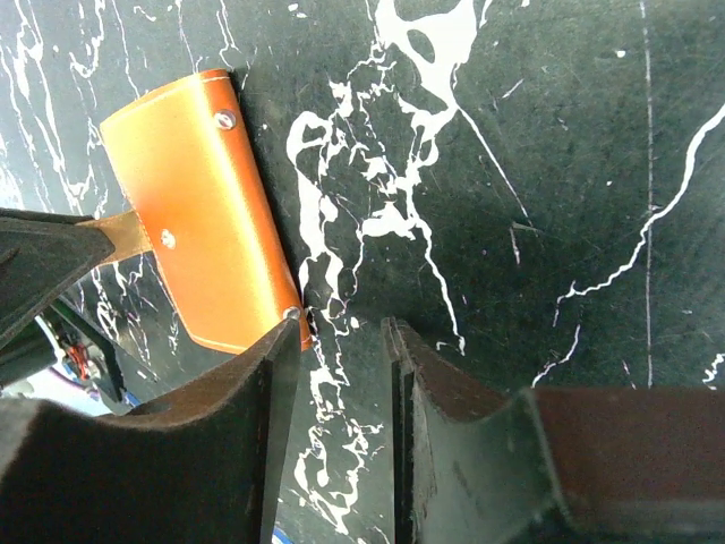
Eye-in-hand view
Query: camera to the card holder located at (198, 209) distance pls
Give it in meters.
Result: Maybe 0.165 meters.
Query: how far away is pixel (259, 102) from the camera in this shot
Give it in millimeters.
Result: About 148 millimeters.
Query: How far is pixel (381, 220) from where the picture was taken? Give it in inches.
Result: Its depth is about 5.4 inches.
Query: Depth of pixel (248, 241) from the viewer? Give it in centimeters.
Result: 16.0 centimeters from the camera.
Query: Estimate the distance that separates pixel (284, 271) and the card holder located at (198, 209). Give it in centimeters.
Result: Looks like 3.9 centimeters.
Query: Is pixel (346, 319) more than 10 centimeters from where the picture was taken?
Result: yes
